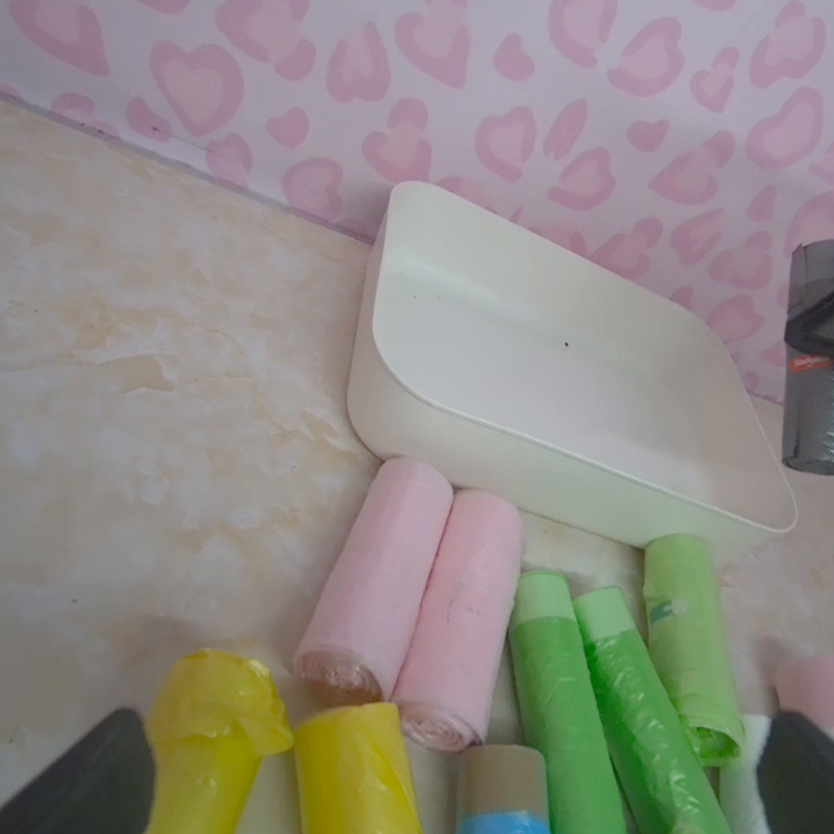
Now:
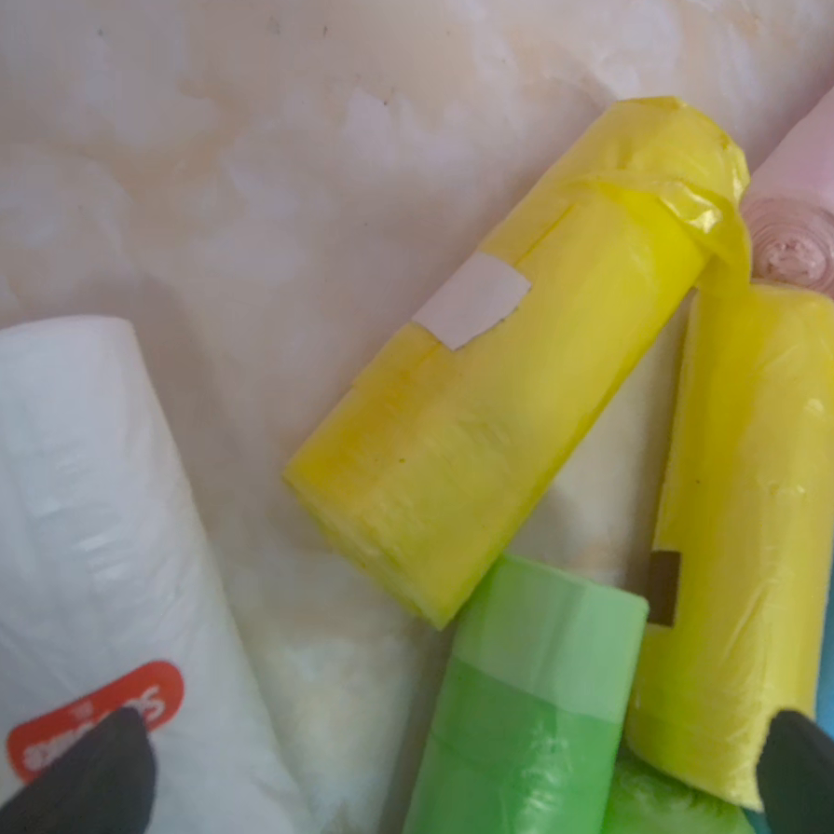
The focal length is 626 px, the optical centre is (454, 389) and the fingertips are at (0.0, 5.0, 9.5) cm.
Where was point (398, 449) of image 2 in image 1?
out of view
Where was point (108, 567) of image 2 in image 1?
out of view
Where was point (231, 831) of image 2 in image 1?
out of view
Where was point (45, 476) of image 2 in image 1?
out of view
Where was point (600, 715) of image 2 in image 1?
out of view
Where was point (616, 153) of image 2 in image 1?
[169, 709]
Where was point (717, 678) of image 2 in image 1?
out of view
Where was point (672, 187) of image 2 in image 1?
[204, 721]
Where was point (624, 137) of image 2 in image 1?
[173, 694]
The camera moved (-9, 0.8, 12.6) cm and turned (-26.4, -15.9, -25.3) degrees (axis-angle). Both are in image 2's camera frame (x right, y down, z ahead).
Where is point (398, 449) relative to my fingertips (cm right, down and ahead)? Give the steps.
Same point in image 1: out of view, so can't triangulate
Estimated depth ≈ 12.6 cm
Right of the camera = (x - centre x) × depth / focal length = (398 - 454) × 12.6 / 626 = -1.1 cm
Down from the camera = (y - centre y) × depth / focal length = (449 - 389) × 12.6 / 626 = 1.2 cm
From the fingertips = (right, down, depth) - fingertips = (-1.1, 1.2, 12.6) - (0.0, 5.0, 9.5) = (-1.1, -3.8, 3.1) cm
Is that point where the fingertips would close? no
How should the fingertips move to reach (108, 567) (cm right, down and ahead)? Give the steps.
Same point in image 1: out of view, so can't triangulate
Estimated depth ≈ 10.3 cm
Right of the camera = (x - centre x) × depth / focal length = (108 - 454) × 10.3 / 626 = -5.7 cm
Down from the camera = (y - centre y) × depth / focal length = (567 - 389) × 10.3 / 626 = 2.9 cm
From the fingertips = (right, down, depth) - fingertips = (-5.7, 2.9, 10.3) - (0.0, 5.0, 9.5) = (-5.7, -2.1, 0.8) cm
Is that point where the fingertips would close? no
